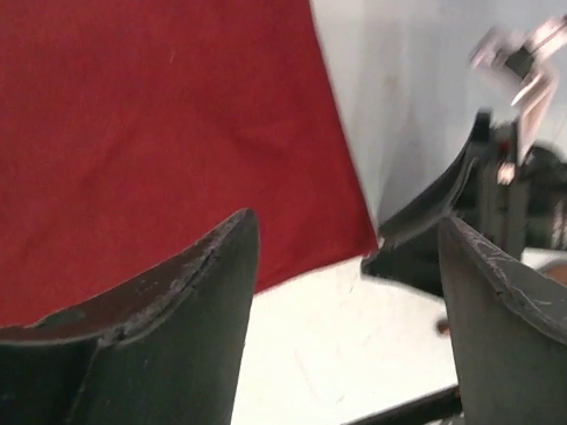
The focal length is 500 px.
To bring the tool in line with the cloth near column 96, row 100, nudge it left.
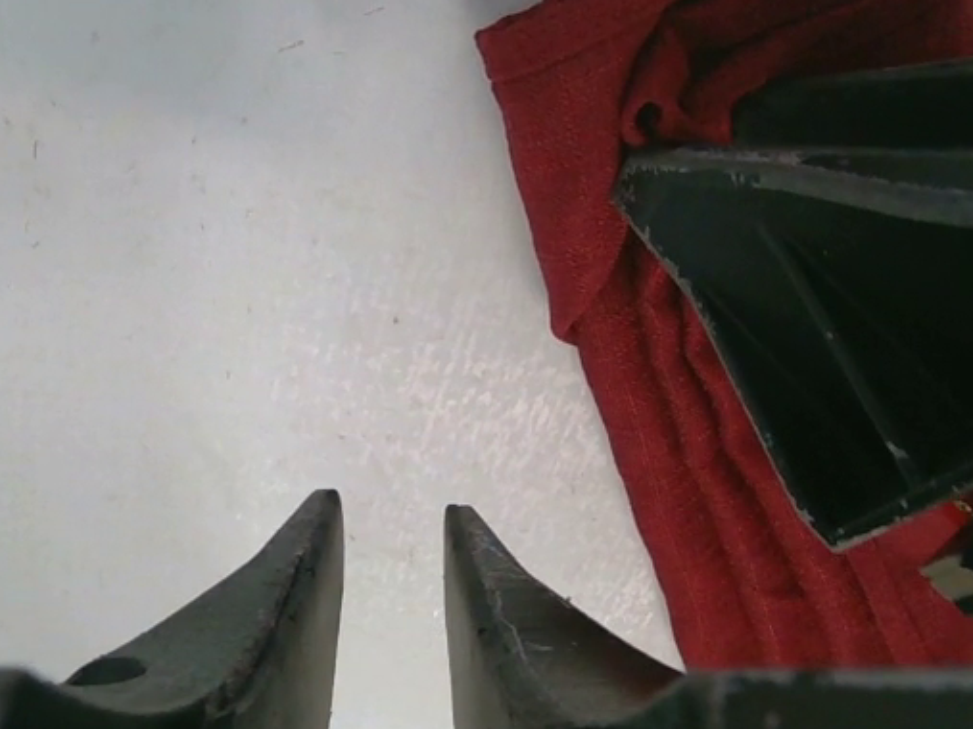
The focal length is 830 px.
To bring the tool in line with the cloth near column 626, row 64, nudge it right.
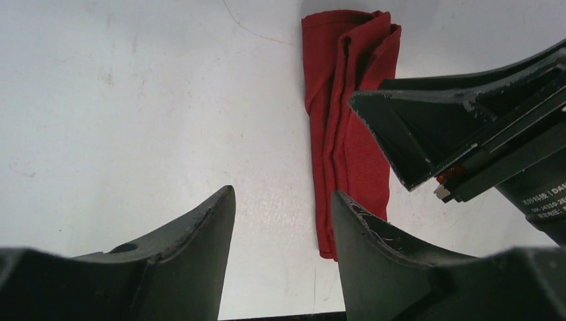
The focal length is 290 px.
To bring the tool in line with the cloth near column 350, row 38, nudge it right.
